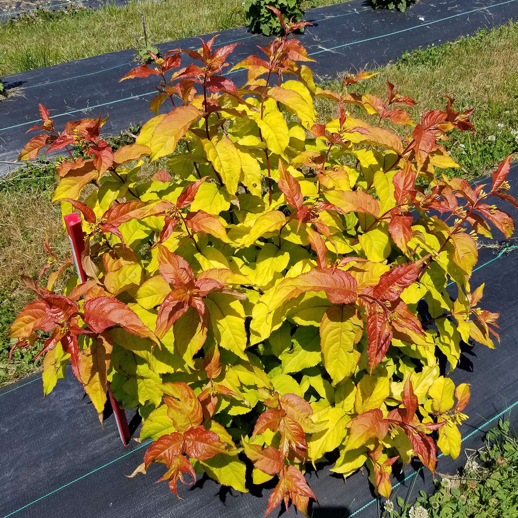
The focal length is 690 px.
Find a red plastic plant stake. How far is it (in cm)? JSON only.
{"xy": [75, 254], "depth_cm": 87.9}
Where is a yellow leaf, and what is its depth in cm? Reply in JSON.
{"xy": [95, 370], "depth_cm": 83.2}
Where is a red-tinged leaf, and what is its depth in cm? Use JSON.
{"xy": [325, 283], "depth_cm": 79.2}
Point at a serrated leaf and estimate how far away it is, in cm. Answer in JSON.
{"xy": [339, 341], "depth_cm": 83.0}
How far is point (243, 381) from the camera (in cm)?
90.8
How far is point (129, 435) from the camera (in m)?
1.124
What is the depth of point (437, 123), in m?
0.922
